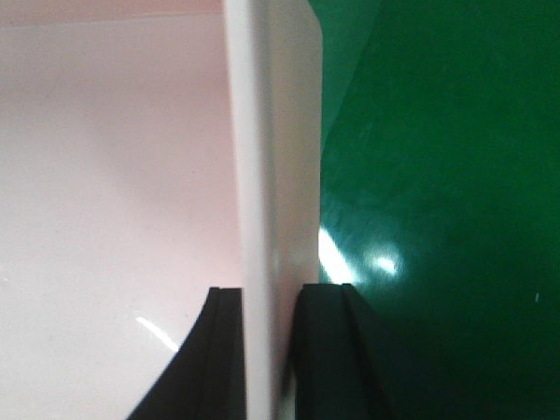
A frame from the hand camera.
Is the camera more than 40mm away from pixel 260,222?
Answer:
yes
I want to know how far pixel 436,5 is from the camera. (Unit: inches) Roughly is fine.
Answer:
14in.
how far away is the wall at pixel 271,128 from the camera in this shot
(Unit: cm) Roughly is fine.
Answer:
I'd estimate 9cm.
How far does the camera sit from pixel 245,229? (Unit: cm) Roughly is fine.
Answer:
It's roughly 8cm from the lens.
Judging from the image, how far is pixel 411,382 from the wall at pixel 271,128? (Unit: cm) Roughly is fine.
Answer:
Estimated: 5cm.
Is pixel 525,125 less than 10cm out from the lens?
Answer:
no
